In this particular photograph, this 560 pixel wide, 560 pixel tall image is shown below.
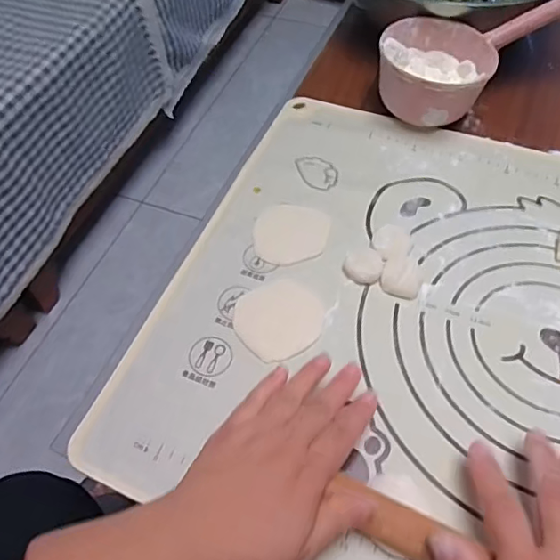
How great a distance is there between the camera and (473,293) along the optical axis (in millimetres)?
474

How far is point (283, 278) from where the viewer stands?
0.49m

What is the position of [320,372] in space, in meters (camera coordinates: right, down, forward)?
(0.029, 0.065, 0.396)

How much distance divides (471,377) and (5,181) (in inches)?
27.94

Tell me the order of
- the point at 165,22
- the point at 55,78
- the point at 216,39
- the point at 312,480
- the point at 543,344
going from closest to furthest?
the point at 312,480
the point at 543,344
the point at 55,78
the point at 165,22
the point at 216,39

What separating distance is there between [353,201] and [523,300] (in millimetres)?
175

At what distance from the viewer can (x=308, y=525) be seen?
32.2 cm

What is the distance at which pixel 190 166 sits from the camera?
129.3 cm

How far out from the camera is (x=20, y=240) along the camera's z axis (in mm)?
864

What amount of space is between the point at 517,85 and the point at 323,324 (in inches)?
15.77

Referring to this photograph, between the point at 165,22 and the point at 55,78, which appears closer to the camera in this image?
the point at 55,78

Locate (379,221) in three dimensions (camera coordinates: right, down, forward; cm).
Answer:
(9.5, -5.7, 52.0)

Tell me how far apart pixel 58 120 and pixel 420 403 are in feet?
2.43

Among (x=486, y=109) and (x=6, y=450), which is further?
(x=6, y=450)

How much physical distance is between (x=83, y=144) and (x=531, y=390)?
820 millimetres

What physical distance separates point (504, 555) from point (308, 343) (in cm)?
19.3

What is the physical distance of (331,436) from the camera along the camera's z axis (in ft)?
1.20

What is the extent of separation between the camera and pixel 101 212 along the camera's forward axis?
1169mm

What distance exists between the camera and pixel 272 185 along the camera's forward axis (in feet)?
1.78

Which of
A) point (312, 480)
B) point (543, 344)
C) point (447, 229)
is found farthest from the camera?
point (447, 229)

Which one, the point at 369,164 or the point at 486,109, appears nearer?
the point at 369,164

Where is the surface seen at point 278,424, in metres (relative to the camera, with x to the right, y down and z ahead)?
(-0.001, 0.093, 0.363)

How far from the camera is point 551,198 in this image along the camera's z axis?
20.91 inches
